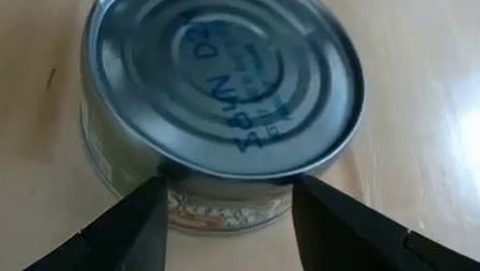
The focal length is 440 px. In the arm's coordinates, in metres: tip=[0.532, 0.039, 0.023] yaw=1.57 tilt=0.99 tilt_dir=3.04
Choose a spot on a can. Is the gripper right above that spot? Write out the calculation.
Can: pixel (221, 88)
Where the gripper would land: (241, 200)
Gap right in the picture ≈ -0.008 m
Gap up in the picture ≈ 0.025 m
Picture right, in the arm's axes = (cos(yaw), sin(yaw)) = (cos(1.57), sin(1.57)) = (0.001, 1.000)
Picture up, in the arm's axes = (-sin(yaw), cos(yaw)) = (-1.000, 0.001)
Move = gap right × picture right + gap up × picture up = -0.008 × (0.001, 1.000) + 0.025 × (-1.000, 0.001) = (-0.025, -0.008) m
Target = tip + move = (0.532, 0.039) + (-0.025, -0.008) = (0.507, 0.031) m
Distance to move = √((-0.025)² + (-0.008)²) = 0.026 m
Lined up (within 0.02 m)? 0.026 ≥ 0.02, so no
